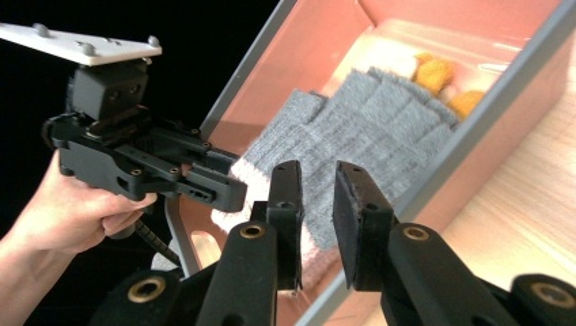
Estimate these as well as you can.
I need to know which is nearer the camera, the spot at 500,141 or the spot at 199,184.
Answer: The spot at 500,141 is closer.
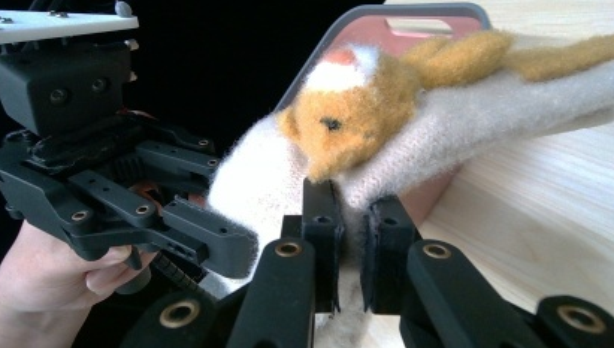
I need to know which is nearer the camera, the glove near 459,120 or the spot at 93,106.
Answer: The glove near 459,120 is closer.
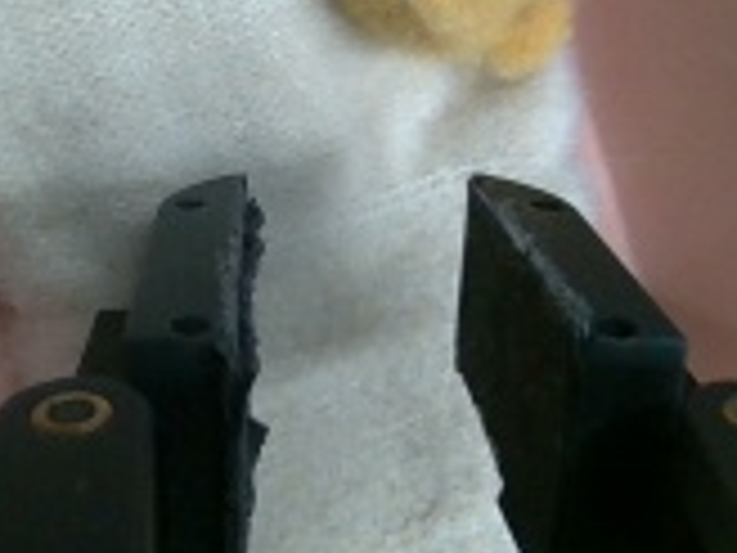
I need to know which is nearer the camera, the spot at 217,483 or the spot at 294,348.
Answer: The spot at 217,483 is closer.
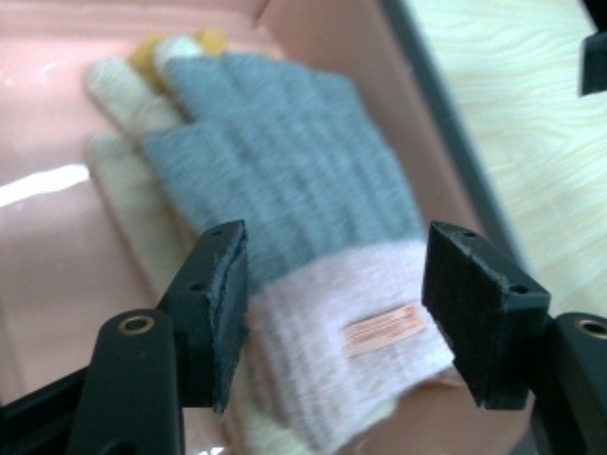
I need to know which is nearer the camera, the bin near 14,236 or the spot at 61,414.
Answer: The spot at 61,414 is closer.
